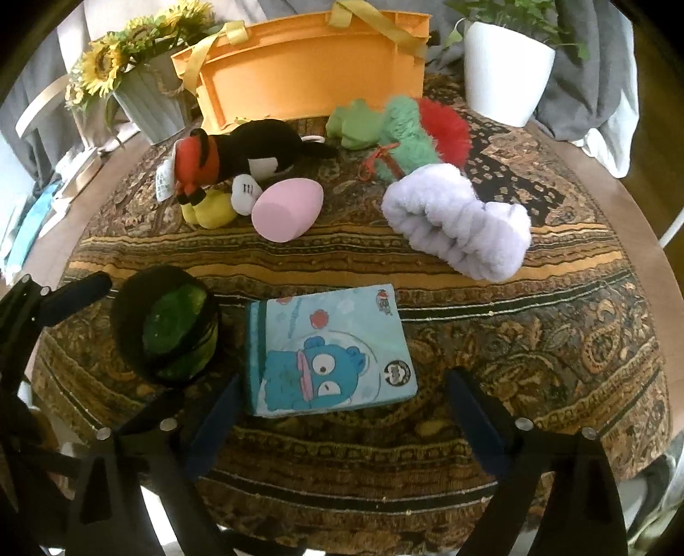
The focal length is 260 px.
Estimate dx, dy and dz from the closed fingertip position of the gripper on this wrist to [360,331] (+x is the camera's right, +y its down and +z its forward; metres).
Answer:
(0.005, -0.021, -0.020)

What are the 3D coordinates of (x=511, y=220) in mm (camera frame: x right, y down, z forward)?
(92, -41, 121)

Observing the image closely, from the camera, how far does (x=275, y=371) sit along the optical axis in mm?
103

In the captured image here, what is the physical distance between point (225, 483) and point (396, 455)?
3.49 inches

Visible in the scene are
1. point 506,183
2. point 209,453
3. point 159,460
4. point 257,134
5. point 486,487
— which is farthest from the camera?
point 506,183

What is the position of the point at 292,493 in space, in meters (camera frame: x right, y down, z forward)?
(-0.025, 0.096, 0.098)

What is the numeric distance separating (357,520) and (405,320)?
0.108 meters

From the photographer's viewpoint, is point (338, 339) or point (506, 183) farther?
point (506, 183)

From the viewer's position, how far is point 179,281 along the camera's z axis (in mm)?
104

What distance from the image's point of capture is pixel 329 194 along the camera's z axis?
0.639 ft

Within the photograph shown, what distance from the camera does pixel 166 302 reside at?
94 mm

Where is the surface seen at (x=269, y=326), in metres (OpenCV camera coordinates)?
(-0.033, 0.014, 0.112)

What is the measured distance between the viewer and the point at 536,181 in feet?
0.669

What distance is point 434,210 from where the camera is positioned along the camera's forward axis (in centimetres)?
12.9

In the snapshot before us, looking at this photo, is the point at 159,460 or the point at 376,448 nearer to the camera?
the point at 159,460

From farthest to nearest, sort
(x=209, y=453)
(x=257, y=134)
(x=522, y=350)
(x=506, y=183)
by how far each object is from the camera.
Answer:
(x=506, y=183), (x=257, y=134), (x=522, y=350), (x=209, y=453)

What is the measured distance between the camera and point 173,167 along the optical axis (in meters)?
0.135

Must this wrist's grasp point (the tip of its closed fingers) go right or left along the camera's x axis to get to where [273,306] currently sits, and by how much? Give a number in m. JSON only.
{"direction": "left", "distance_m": 0.034}

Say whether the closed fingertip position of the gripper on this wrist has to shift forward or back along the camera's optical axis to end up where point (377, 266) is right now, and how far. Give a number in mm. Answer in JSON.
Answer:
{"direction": "forward", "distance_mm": 29}

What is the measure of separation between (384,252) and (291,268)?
59 mm

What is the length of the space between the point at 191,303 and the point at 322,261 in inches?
3.27

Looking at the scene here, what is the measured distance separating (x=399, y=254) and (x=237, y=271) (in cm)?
10.5

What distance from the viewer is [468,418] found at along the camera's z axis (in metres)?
0.084

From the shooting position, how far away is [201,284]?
11.7 centimetres

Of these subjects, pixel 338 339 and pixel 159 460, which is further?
pixel 338 339

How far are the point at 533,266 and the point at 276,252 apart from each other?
18.0 cm

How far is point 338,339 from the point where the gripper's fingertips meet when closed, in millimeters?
28
